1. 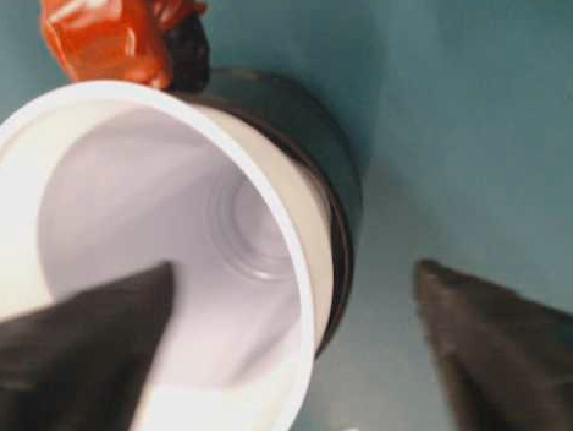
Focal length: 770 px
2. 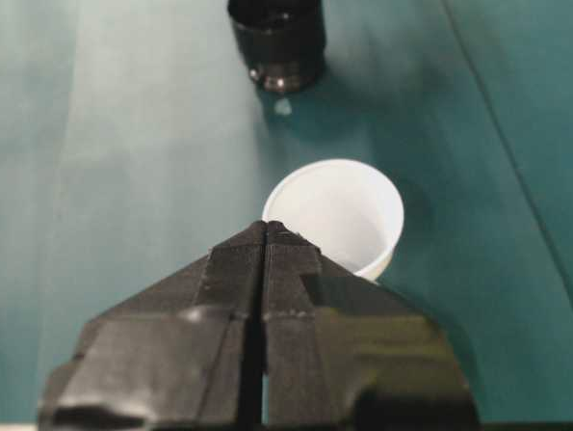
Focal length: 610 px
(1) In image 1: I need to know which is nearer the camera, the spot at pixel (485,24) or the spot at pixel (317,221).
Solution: The spot at pixel (317,221).
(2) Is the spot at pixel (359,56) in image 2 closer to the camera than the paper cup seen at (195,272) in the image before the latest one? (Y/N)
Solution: N.
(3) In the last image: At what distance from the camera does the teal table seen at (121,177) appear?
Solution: About 477mm.
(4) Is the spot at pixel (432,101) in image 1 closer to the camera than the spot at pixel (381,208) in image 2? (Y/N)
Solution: Y.
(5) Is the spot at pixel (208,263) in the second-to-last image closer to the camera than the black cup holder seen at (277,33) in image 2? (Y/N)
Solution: Y.
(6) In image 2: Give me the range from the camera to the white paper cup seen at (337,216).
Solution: About 379mm.
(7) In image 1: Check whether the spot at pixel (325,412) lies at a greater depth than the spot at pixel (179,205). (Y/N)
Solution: Y.
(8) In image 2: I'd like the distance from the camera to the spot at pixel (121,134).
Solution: About 506mm.
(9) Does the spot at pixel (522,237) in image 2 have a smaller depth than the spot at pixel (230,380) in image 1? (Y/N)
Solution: N.
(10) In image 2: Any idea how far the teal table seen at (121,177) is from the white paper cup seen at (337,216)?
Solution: About 191mm.
